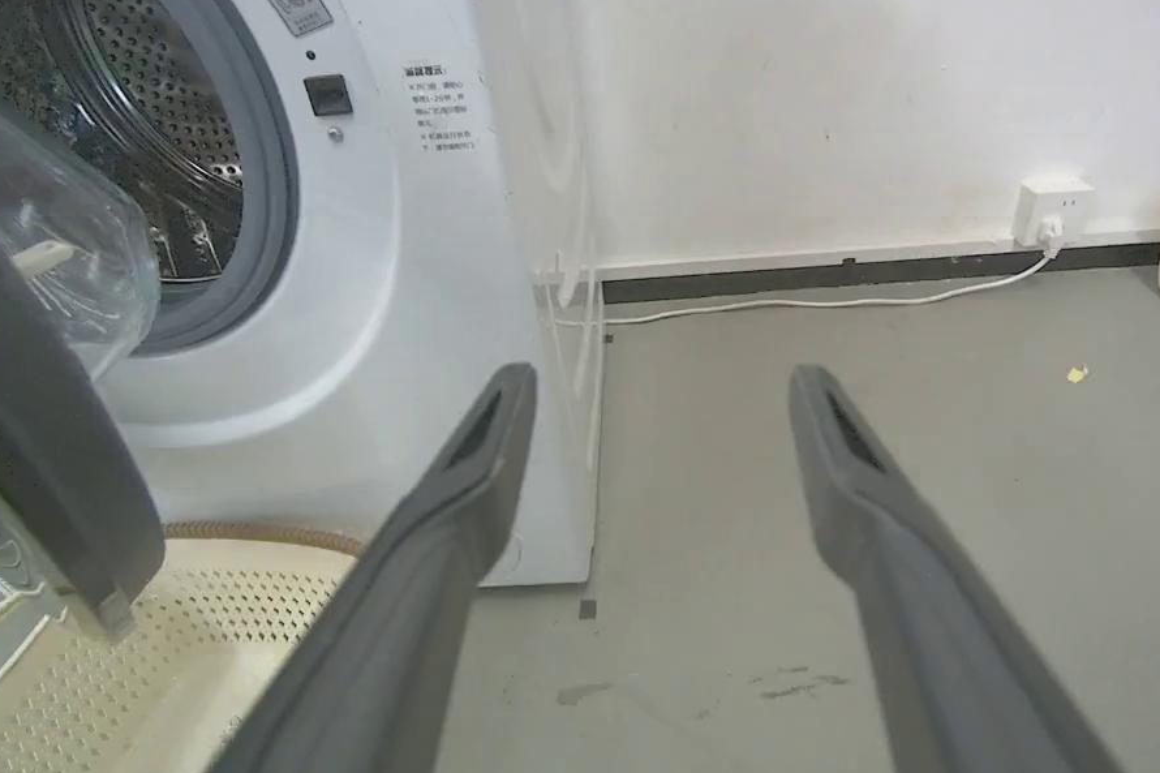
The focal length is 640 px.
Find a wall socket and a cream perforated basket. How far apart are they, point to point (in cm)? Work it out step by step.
Wall socket: at (1057, 197), depth ≈ 92.4 cm
Cream perforated basket: at (90, 734), depth ≈ 50.6 cm
Offset in the image plane ≈ 119.8 cm
Depth offset = 92.4 - 50.6 = 41.8 cm
Total distance = √(offset in the image plane² + depth offset²) = √(119.8² + 41.8²) = 126.9 cm
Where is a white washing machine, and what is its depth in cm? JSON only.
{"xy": [287, 50], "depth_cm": 34.5}
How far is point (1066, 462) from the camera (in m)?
0.717
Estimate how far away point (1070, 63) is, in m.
0.841
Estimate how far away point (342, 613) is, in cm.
6.8
